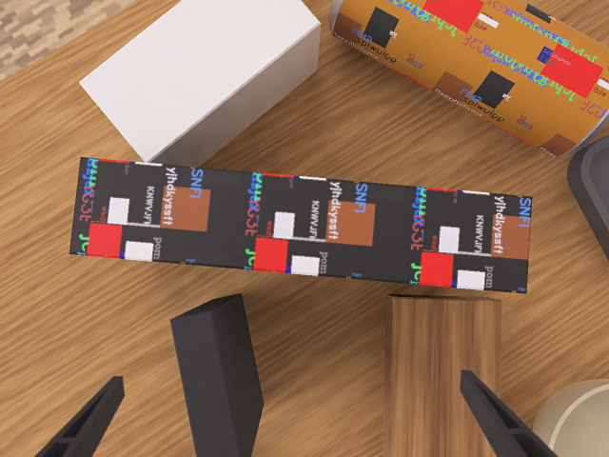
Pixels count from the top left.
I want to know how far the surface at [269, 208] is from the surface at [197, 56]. approx. 8.1 cm
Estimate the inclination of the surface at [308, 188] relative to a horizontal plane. approx. 0 deg
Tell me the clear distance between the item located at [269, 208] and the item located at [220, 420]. approx. 1.5 cm
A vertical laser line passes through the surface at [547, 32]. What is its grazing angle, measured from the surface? approx. 75 deg
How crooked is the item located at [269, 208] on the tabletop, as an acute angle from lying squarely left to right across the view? approx. 5 deg
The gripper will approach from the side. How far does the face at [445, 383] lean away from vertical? approx. 90 deg
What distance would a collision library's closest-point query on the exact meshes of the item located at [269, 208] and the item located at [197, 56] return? approx. 0.4 cm
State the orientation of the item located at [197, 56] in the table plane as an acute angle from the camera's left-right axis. approx. 40 deg
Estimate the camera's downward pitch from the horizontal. approx. 86 deg
